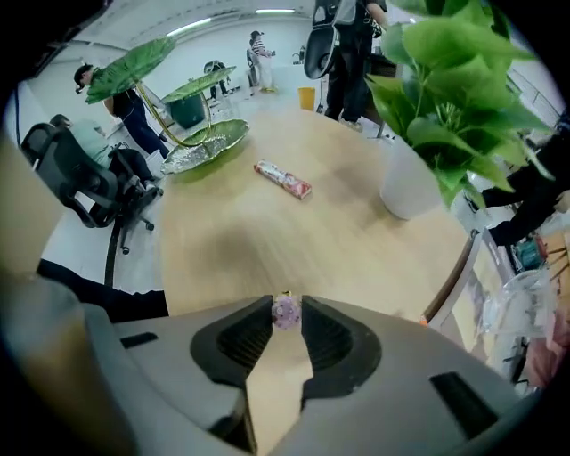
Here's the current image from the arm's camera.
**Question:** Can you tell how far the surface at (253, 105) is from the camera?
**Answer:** 1.85 m

